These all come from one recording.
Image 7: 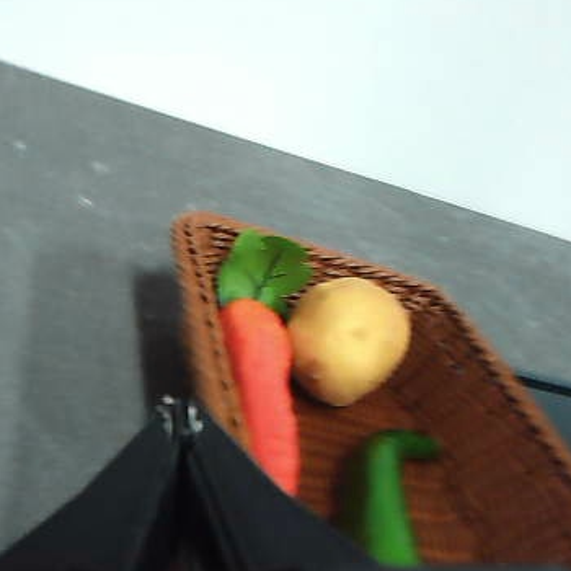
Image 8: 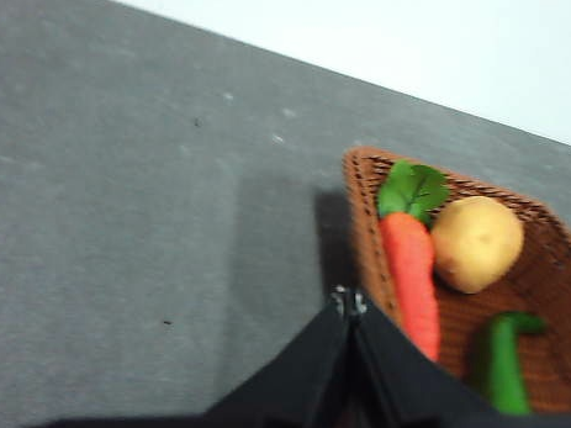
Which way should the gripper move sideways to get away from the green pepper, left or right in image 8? left
